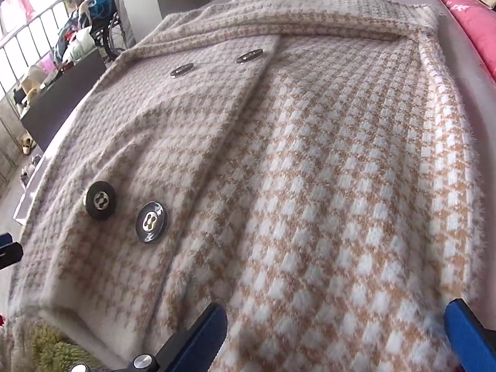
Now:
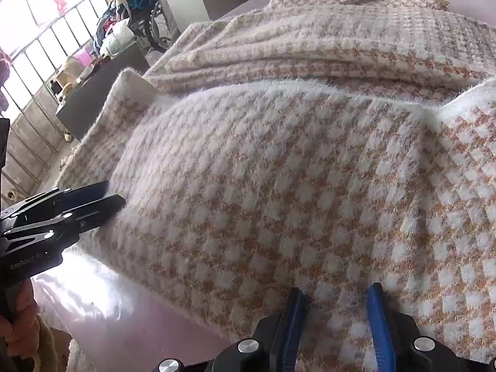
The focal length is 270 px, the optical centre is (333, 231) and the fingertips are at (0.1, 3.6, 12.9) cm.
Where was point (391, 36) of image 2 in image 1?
[325, 7]
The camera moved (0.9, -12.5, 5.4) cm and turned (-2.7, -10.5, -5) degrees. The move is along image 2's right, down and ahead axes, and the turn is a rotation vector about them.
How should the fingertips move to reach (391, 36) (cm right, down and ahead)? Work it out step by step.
Same point in image 1: (325, 7)
Lens distortion: too large to triangulate
Estimated depth ~ 18.5 cm
Right of the camera ~ 5.0 cm
Down from the camera ~ -17.0 cm
Offset = (right, down, depth) - fingertips = (5.0, -17.0, 18.5) - (0.1, 3.6, 12.9) = (4.9, -20.6, 5.6) cm
Would closing now pinch that exact spot? no
